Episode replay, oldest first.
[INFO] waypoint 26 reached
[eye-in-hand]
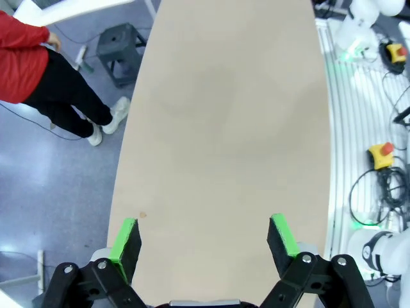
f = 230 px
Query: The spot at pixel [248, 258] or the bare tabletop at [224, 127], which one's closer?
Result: the spot at pixel [248, 258]
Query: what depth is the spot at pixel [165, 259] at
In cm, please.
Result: 57.7 centimetres
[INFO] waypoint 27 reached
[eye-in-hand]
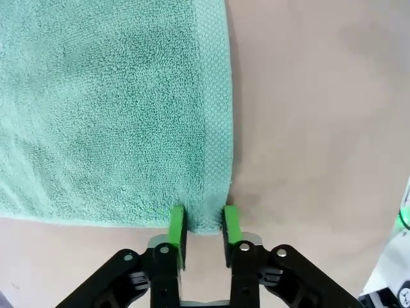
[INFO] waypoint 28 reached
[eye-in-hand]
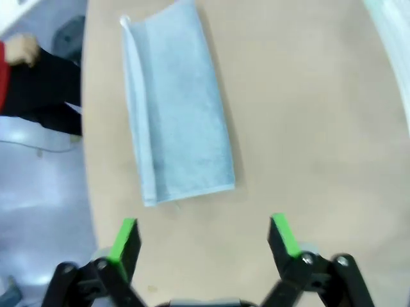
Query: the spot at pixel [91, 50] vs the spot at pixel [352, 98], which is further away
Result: the spot at pixel [91, 50]
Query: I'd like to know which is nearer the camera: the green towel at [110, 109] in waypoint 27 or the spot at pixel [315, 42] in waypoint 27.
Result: the spot at pixel [315, 42] in waypoint 27
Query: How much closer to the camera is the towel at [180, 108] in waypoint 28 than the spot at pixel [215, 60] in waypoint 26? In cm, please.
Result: 31.3 centimetres
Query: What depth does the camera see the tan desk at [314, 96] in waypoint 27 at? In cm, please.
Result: 12.5 centimetres
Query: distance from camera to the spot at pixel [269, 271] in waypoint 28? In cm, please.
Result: 33.0 centimetres
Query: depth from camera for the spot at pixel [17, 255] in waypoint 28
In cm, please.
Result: 166.6 centimetres
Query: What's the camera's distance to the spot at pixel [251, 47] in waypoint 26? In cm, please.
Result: 68.0 centimetres
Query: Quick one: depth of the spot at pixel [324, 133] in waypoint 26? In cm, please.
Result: 59.2 centimetres
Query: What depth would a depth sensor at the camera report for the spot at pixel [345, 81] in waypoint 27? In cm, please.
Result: 12.0 centimetres
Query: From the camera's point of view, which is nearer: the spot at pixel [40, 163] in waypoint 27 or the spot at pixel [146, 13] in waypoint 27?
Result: the spot at pixel [146, 13] in waypoint 27
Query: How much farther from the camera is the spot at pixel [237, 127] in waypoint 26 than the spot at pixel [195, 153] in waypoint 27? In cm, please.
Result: 48.8 centimetres
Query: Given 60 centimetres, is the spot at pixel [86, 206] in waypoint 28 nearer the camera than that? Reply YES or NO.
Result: NO
